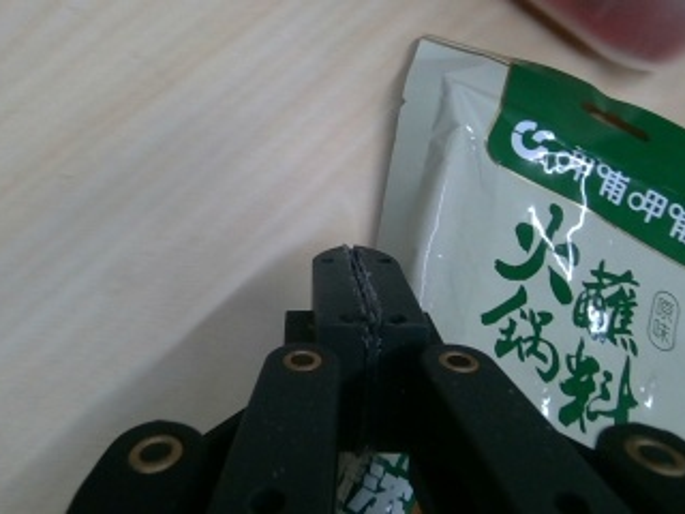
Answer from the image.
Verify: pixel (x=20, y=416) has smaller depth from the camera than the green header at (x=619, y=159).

yes

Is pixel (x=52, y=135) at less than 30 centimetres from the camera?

yes

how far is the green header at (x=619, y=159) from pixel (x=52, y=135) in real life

167 millimetres

